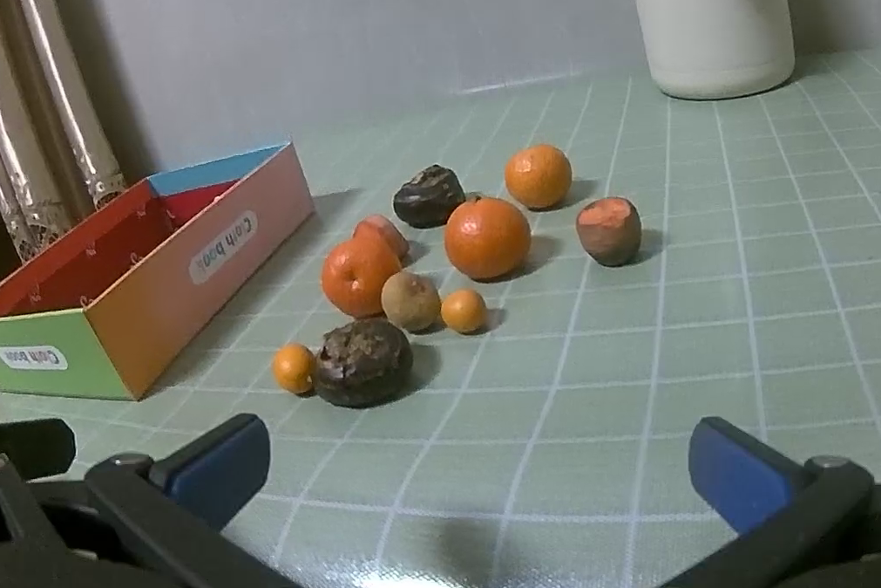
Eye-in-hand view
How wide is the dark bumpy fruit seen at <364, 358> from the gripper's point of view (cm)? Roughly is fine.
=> 4 centimeters
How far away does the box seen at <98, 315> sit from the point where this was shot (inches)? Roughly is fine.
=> 11 inches
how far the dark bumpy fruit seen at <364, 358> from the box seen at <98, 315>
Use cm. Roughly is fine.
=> 15 centimeters
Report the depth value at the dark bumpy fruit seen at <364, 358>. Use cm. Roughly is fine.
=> 25 centimeters
